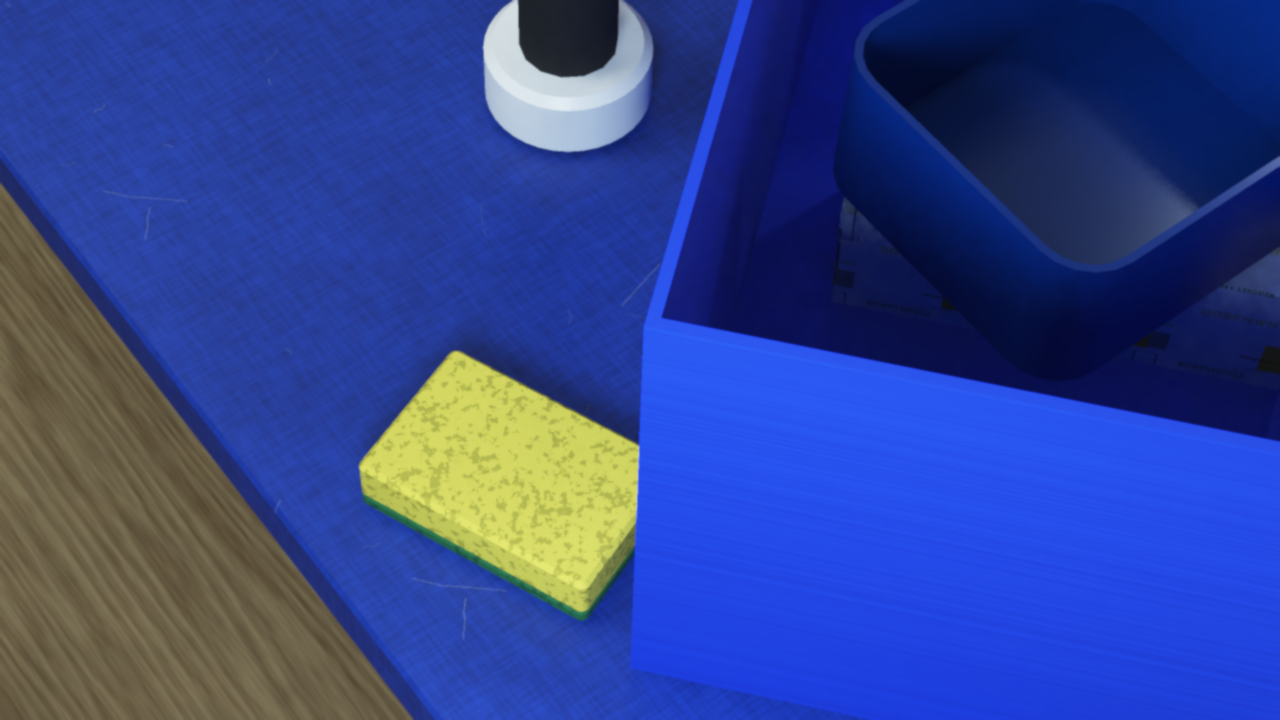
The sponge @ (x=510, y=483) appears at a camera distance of 103cm.
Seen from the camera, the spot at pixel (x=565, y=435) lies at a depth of 105cm.
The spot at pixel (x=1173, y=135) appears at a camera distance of 107cm.
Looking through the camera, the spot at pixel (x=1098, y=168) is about 105cm away.
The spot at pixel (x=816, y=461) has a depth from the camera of 87cm.
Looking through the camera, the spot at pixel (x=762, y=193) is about 112cm away.
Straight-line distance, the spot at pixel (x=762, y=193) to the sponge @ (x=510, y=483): 18cm.
